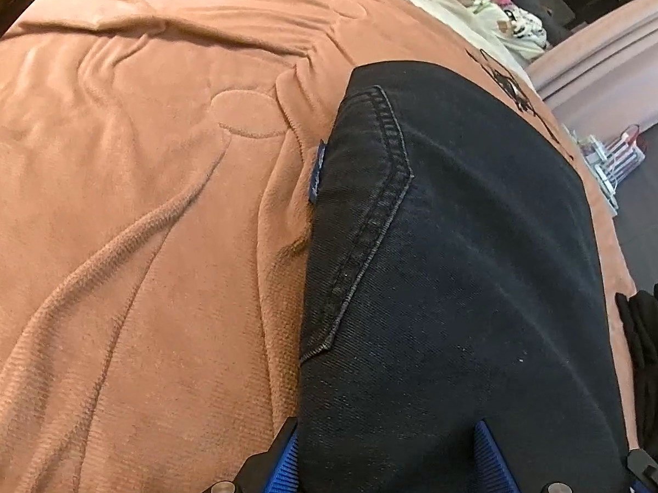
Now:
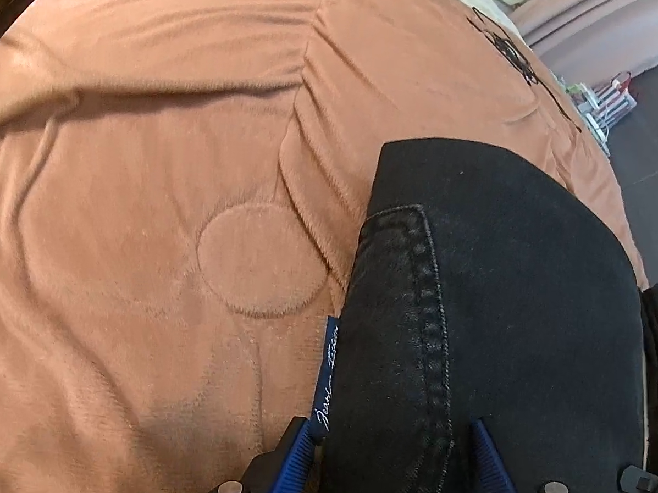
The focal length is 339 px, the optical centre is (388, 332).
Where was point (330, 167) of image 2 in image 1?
[308, 88]
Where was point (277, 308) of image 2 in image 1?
[248, 129]
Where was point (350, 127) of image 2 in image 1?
[332, 79]
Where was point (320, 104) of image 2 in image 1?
[313, 66]
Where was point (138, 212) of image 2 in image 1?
[184, 80]
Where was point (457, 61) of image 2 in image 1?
hidden
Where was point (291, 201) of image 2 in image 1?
[276, 96]
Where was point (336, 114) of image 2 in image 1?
[323, 71]
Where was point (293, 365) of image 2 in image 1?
[246, 155]
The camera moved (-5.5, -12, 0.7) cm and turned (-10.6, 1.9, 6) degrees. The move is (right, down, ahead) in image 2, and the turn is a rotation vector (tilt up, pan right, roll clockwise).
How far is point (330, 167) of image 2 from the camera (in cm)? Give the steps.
Match in image 1: (308, 88)
Lens distortion: too large to triangulate
Depth ~ 14.5 cm
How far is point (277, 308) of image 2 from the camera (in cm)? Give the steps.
Match in image 1: (248, 129)
Lens distortion: too large to triangulate
Depth ~ 11.8 cm
